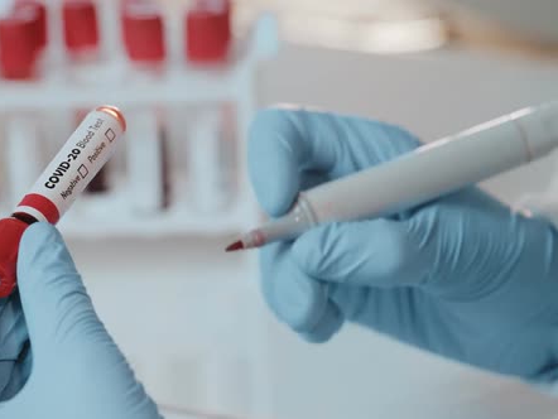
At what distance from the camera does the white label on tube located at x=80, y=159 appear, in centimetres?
42.5
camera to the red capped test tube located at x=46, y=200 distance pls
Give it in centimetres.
42.6
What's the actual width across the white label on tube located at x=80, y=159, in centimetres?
1.3
